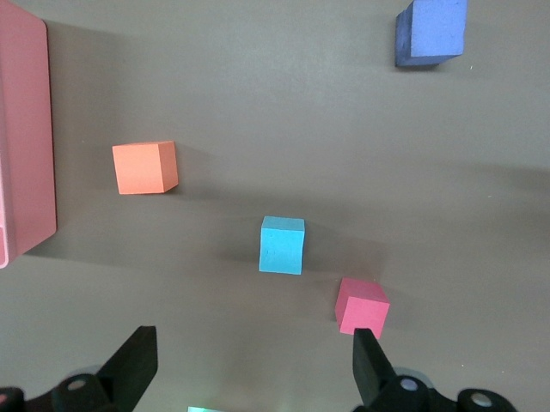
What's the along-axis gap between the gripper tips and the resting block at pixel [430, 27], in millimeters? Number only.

227

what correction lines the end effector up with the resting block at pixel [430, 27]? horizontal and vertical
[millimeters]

right by 181; up by 247

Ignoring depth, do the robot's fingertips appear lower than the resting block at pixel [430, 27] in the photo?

yes

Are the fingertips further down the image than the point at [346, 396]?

no

